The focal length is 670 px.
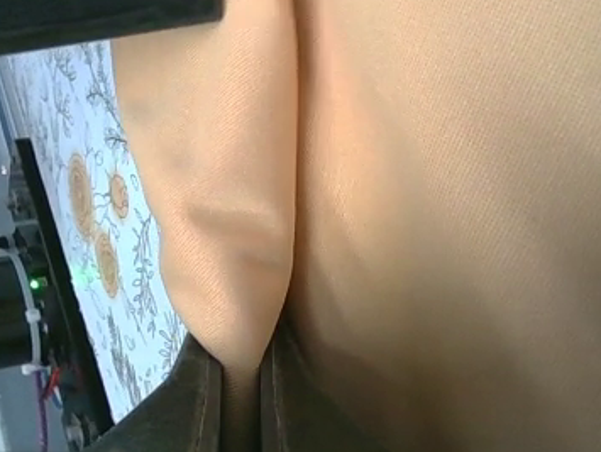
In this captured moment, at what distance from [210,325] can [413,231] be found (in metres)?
0.041

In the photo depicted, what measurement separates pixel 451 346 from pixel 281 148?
4.8 cm

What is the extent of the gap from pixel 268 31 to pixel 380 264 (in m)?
0.047

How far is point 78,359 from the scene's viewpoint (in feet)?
1.077

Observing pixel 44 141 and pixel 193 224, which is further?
pixel 44 141

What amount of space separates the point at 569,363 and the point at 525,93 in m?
0.037

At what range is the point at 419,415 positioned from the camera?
4.67 inches

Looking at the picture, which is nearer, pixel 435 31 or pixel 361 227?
pixel 435 31

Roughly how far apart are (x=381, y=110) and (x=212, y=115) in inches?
1.26

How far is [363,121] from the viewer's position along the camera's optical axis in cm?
12.1

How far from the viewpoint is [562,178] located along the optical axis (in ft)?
0.292

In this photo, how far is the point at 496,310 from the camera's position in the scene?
10.1cm

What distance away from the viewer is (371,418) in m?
0.130

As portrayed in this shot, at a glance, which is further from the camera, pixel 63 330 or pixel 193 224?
pixel 63 330

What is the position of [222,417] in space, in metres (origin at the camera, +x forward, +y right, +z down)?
(0.094, -0.011, 0.027)

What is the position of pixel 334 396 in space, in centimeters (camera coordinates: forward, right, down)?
(13.9, 0.7, 3.6)

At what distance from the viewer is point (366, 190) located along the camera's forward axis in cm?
12.3

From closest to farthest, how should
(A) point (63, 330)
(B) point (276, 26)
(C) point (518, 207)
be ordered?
(C) point (518, 207), (B) point (276, 26), (A) point (63, 330)

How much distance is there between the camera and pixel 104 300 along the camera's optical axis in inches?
11.15

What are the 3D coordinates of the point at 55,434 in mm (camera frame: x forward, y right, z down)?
(438, -168, 142)

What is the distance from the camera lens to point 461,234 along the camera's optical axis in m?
0.105

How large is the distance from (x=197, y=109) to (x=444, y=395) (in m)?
0.069

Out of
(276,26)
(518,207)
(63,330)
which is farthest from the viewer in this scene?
(63,330)
